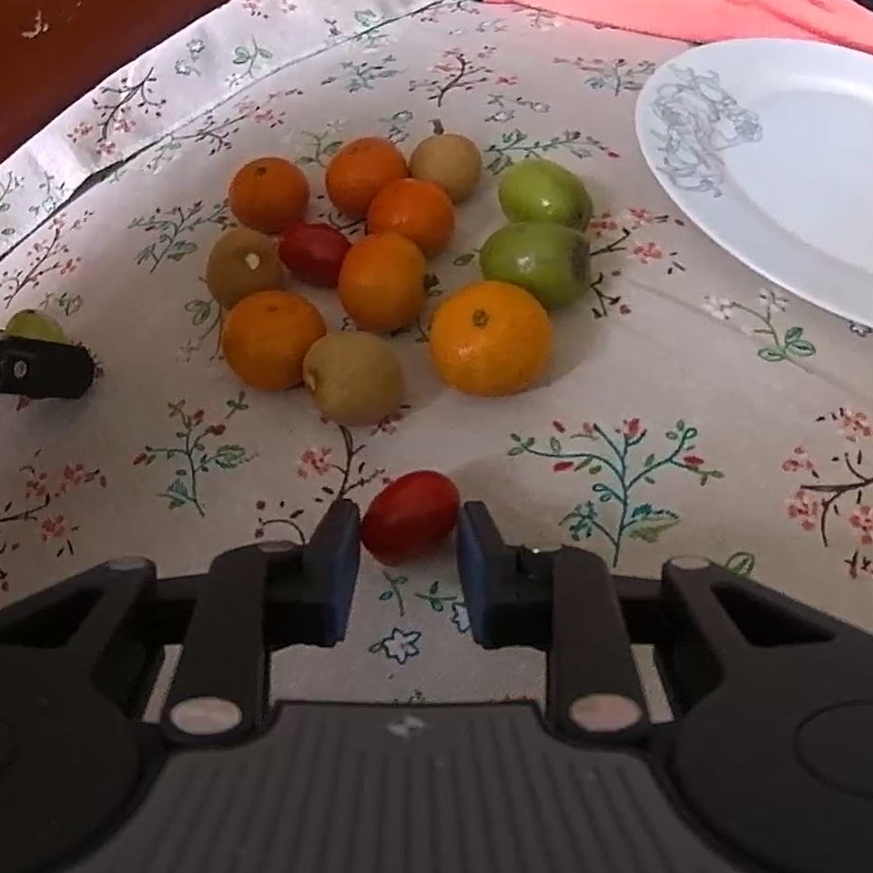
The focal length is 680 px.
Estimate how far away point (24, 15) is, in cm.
29.2
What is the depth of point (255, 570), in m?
0.089
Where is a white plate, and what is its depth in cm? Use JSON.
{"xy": [850, 178], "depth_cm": 23.0}
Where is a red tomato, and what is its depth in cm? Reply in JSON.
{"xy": [415, 511], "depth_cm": 14.5}
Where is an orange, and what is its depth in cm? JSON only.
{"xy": [492, 339], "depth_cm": 18.3}
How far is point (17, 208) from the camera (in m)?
0.310
